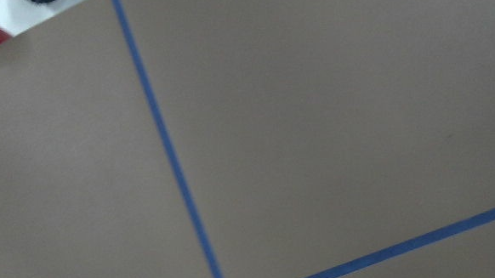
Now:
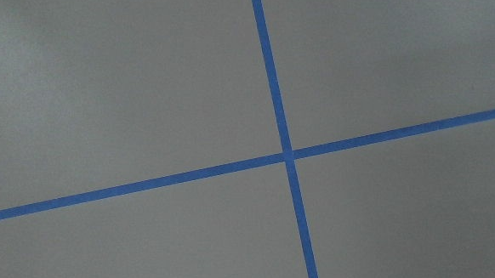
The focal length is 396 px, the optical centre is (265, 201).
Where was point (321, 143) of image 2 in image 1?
out of view
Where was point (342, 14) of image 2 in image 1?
[262, 149]
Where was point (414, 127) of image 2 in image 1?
[362, 258]
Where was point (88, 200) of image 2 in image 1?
out of view
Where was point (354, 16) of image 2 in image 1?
[275, 148]
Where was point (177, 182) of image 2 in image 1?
out of view
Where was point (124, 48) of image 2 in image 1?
[59, 222]
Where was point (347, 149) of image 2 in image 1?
out of view
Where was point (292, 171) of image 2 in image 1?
out of view
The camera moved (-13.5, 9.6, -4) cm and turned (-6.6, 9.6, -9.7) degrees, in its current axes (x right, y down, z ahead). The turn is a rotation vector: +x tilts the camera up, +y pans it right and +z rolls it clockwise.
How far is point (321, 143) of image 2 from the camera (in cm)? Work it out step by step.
Match in image 1: out of view, so can't triangulate
Depth by eye ≈ 41.2 cm
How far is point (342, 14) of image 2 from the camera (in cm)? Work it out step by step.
Match in image 1: (262, 149)
Lens distortion: small
With the camera's turn undone = (262, 149) rotated by (6.6, -9.6, 9.7) degrees = (208, 95)
Disparity in x = 208 − 342 = -134 px
Pixels from centre = 208 − 265 = -57 px
Depth = (focal length × move right − pixels from centre × move ahead) / disparity = (396 × (-13.5) − (-57) × (-4)) / (-134) = (-5346 − 228) / (-134) = -5574 / (-134) = 41.6 cm
